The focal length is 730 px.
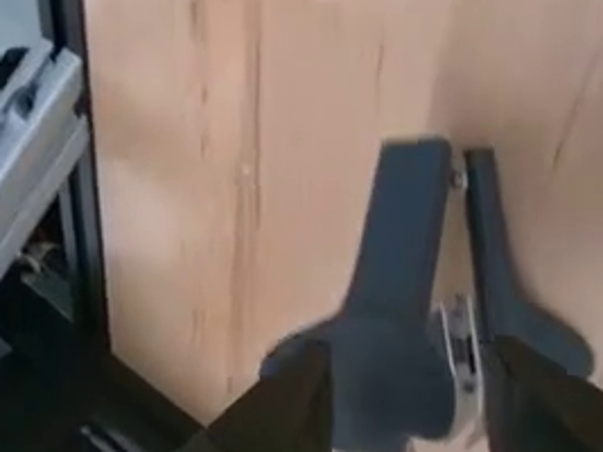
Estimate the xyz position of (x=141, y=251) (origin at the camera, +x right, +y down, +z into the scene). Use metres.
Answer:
(-0.046, 0.008, 0.216)

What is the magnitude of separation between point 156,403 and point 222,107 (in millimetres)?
117

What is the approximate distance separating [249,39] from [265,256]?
0.171 ft

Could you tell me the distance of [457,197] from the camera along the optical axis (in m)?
0.13

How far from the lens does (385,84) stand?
0.441 feet

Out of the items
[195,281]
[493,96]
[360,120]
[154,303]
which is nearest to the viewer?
[493,96]

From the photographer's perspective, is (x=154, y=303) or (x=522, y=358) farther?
(x=154, y=303)

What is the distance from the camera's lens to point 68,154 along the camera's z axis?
0.21 metres

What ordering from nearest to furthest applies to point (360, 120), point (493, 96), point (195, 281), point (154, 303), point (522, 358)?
1. point (522, 358)
2. point (493, 96)
3. point (360, 120)
4. point (195, 281)
5. point (154, 303)

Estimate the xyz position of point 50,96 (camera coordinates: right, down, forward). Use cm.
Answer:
(-6.7, -3.5, 20.1)

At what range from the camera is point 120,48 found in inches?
7.26

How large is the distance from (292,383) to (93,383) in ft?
0.59

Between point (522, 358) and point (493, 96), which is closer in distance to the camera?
point (522, 358)

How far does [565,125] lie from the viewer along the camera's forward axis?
0.11m

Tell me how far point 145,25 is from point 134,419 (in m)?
0.13

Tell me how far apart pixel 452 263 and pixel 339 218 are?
0.03m

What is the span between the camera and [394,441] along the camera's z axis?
101mm

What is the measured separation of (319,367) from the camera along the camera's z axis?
9.0 centimetres

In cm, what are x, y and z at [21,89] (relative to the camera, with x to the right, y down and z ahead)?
(-7.6, -3.7, 20.5)

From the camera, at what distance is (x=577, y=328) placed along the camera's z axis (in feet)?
0.41

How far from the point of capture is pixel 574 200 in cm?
11.7

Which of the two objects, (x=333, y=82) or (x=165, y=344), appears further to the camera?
(x=165, y=344)
